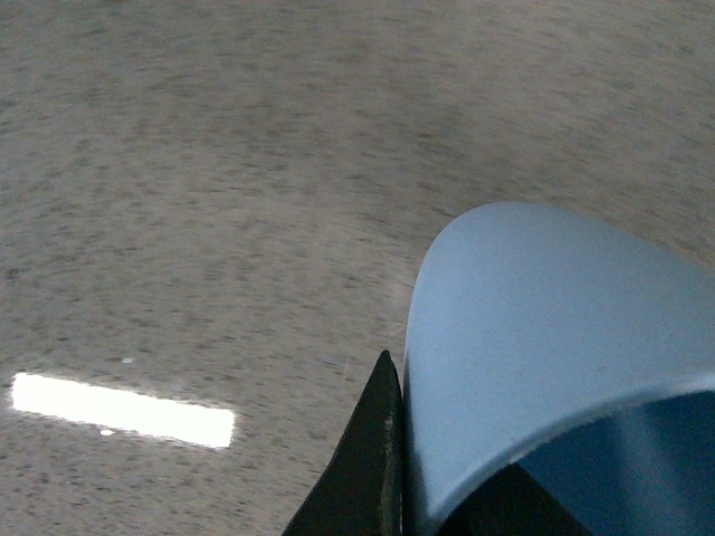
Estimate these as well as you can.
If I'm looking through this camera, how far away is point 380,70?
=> The depth of point 380,70 is 18.9 centimeters.
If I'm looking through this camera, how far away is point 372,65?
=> The depth of point 372,65 is 18.9 centimeters.
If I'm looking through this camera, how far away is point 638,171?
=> The depth of point 638,171 is 19.0 centimeters.
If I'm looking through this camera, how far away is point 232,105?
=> The depth of point 232,105 is 19.2 centimeters.
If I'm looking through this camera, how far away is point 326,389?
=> The depth of point 326,389 is 20.1 centimeters.
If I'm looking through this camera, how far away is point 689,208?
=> The depth of point 689,208 is 19.1 centimeters.
